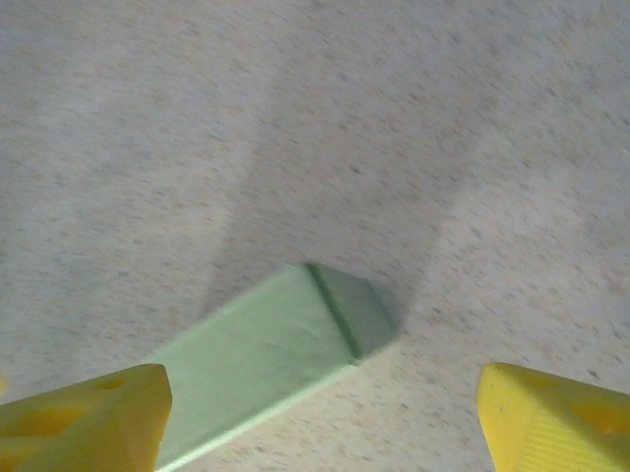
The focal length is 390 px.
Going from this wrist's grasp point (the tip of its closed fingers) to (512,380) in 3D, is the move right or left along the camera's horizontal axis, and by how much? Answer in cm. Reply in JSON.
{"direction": "right", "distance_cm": 3.9}

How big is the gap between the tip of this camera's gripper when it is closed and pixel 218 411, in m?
0.07

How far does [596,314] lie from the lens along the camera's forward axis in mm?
196

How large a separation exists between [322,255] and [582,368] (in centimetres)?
15.2

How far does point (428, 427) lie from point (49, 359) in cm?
28.6

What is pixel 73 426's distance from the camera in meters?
0.06

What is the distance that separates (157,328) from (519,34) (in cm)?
30.4

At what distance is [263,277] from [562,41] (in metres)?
0.23

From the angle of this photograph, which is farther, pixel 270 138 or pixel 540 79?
pixel 270 138

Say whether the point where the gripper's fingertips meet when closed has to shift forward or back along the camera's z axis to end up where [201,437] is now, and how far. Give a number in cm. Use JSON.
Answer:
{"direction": "forward", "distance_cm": 4.8}

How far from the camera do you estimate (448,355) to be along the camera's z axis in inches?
8.42

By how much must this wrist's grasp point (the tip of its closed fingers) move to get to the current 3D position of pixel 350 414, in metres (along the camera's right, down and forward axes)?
(0.019, 0.068, 0.132)

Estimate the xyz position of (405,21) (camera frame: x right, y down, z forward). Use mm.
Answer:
(59, -145, 253)

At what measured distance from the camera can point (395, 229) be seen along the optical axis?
0.23 meters

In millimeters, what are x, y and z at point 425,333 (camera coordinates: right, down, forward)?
(62, 54, 219)

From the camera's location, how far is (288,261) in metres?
0.25

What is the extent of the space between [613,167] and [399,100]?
0.409 ft

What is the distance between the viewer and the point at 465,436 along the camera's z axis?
0.20 meters

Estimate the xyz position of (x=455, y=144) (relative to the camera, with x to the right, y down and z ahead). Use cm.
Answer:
(8.3, -5.8, 23.1)

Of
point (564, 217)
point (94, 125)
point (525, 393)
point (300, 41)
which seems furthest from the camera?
point (94, 125)

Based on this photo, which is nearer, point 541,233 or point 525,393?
point 525,393

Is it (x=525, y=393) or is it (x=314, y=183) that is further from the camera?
(x=314, y=183)

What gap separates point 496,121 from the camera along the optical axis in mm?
226

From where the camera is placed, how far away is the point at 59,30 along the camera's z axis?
0.36m

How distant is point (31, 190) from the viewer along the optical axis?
1.103 ft

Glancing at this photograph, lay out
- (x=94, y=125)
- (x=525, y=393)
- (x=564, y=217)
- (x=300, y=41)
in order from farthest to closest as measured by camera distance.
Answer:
(x=94, y=125) > (x=300, y=41) > (x=564, y=217) > (x=525, y=393)

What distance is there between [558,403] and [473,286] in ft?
0.50
